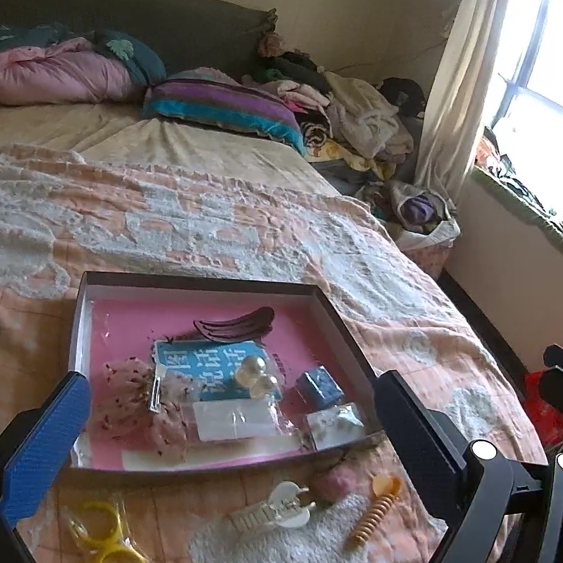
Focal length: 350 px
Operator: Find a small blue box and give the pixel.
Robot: x=319, y=386
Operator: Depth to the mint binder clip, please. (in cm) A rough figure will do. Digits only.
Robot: can't see any mint binder clip
